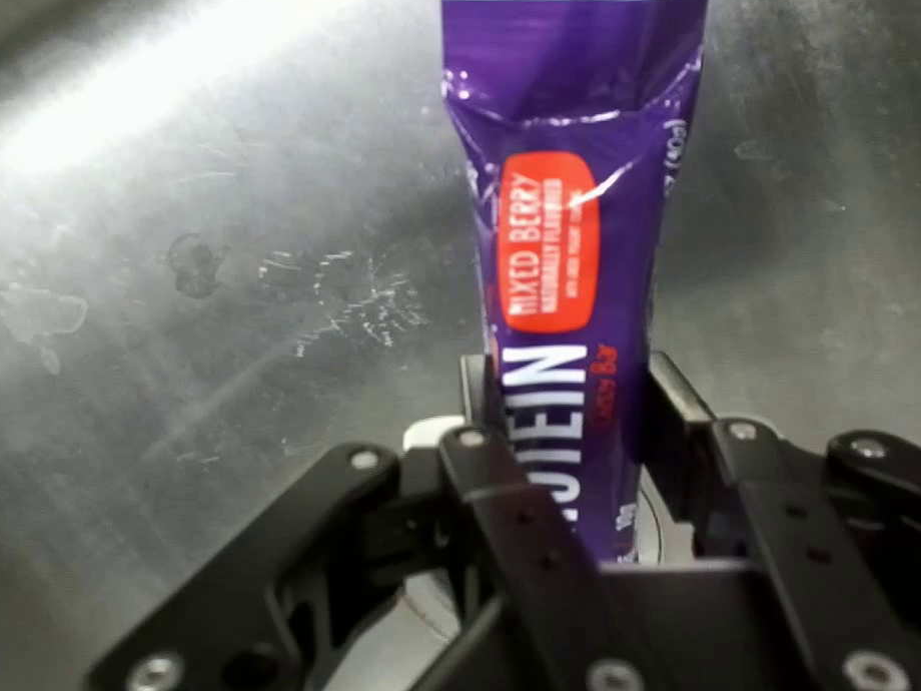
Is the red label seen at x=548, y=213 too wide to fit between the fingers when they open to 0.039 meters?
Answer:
No.
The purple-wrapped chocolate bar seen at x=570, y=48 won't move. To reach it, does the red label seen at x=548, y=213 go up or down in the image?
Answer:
up
